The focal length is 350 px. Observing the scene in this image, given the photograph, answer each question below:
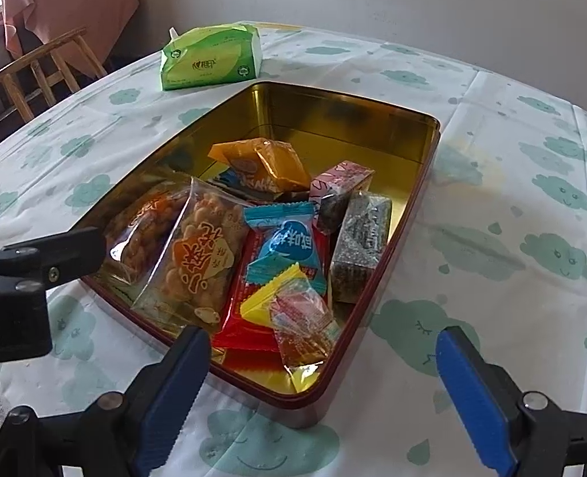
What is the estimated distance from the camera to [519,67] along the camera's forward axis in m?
0.879

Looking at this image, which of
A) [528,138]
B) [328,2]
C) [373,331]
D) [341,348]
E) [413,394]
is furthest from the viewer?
[328,2]

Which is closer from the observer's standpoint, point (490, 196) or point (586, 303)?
point (586, 303)

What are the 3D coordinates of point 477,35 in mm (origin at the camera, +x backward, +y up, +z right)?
(-907, 674, 595)

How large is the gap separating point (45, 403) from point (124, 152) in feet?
0.863

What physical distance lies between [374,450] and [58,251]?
0.161m

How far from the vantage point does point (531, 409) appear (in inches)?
2.48

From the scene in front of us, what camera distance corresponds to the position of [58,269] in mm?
104

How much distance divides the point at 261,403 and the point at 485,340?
0.132 meters

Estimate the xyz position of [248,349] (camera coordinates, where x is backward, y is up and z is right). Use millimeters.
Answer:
(-172, -56, -23)

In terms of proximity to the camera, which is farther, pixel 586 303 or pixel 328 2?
pixel 328 2

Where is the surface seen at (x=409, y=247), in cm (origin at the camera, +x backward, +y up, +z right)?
(-22.9, -0.6, 7.8)

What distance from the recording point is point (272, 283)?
16.2 centimetres

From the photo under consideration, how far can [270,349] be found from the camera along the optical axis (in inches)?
6.78

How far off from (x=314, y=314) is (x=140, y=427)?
104 millimetres

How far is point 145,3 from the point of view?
1743mm

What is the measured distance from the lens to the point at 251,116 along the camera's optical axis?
321 millimetres

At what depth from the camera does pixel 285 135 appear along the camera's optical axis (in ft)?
1.077

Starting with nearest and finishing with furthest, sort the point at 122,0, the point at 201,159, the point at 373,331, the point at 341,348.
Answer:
the point at 341,348, the point at 373,331, the point at 201,159, the point at 122,0

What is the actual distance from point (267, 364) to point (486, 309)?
0.445 ft

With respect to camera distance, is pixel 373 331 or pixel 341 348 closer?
pixel 341 348

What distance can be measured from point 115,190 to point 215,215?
75 mm

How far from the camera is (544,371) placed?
0.157 m
